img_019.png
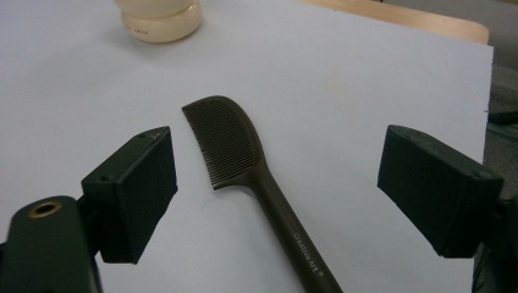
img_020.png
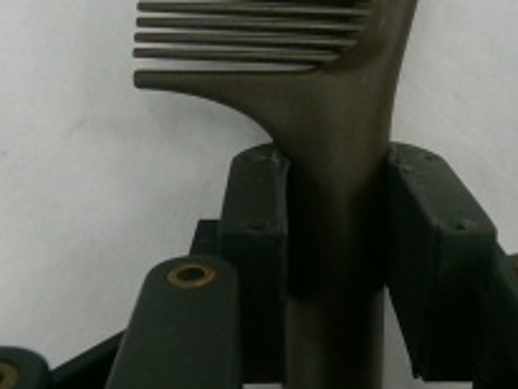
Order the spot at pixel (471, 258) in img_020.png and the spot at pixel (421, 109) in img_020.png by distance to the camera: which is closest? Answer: The spot at pixel (471, 258) in img_020.png
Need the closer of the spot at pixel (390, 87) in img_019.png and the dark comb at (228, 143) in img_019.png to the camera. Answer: The dark comb at (228, 143) in img_019.png
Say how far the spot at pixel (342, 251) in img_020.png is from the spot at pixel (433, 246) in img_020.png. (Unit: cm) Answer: 2.1 cm
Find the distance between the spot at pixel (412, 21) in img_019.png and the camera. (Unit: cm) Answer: 38.6 cm
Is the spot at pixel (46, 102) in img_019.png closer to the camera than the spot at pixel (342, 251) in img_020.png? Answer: No
